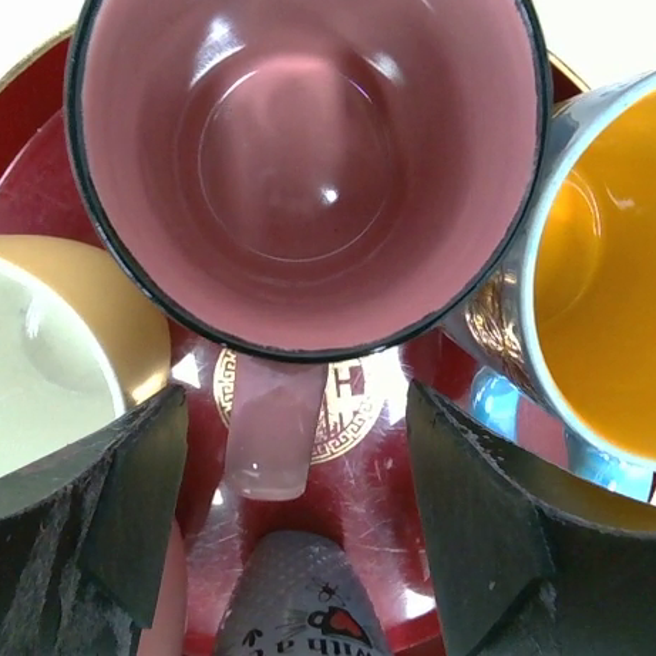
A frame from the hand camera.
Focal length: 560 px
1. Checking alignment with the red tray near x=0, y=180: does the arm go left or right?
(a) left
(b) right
(a)
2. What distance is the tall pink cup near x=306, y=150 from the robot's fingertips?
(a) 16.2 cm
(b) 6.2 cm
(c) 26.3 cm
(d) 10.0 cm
(d)
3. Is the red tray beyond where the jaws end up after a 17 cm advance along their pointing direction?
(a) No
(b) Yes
(a)
